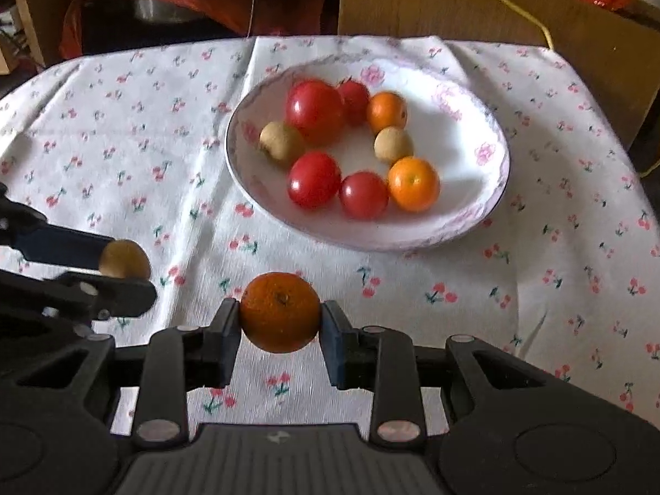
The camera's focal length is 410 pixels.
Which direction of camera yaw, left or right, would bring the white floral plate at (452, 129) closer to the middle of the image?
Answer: right
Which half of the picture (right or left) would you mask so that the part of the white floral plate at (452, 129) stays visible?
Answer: left
